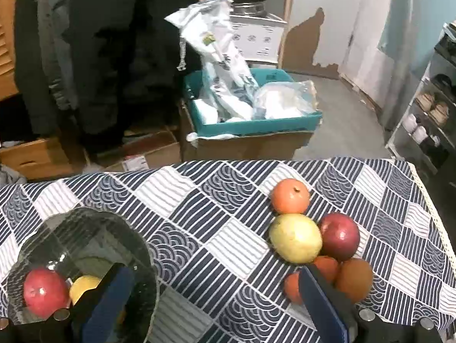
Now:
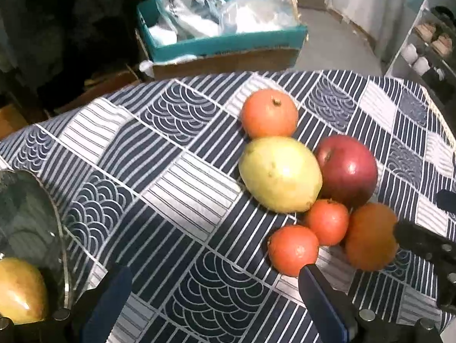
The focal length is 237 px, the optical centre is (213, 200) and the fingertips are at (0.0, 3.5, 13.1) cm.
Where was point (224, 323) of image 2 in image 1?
[255, 331]
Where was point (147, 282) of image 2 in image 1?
[207, 302]
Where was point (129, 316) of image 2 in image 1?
[193, 323]
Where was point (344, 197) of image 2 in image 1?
[336, 254]
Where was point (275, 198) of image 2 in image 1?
[292, 254]
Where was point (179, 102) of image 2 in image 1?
[228, 180]
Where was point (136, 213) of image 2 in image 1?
[201, 256]
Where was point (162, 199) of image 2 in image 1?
[218, 249]
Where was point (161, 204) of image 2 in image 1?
[217, 252]
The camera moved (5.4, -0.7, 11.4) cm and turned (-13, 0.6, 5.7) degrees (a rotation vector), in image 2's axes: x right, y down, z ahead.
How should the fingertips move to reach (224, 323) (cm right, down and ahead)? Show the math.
Same point in image 1: (255, 331)
Lens distortion: too large to triangulate
Depth by eye ≈ 18.0 cm
Right of the camera ≈ 0.9 cm
Down from the camera ≈ 10.3 cm
Offset = (right, down, depth) − fingertips = (0.9, 10.3, 18.0) − (0.0, 3.5, 13.1) = (0.9, 6.8, 4.9) cm
If I closed now, would that point be between the fingertips? no
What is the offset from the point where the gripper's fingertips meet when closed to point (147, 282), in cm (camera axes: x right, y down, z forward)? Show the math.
Same point in image 1: (207, 302)
Lens distortion: too large to triangulate
Depth by eye ≈ 18.2 cm
Right of the camera ≈ -5.4 cm
Down from the camera ≈ 6.8 cm
Offset = (right, down, depth) − fingertips = (-5.4, 6.8, 18.2) − (0.0, 3.5, 13.1) = (-5.4, 3.3, 5.1) cm
If I closed now, would that point be between the fingertips? no
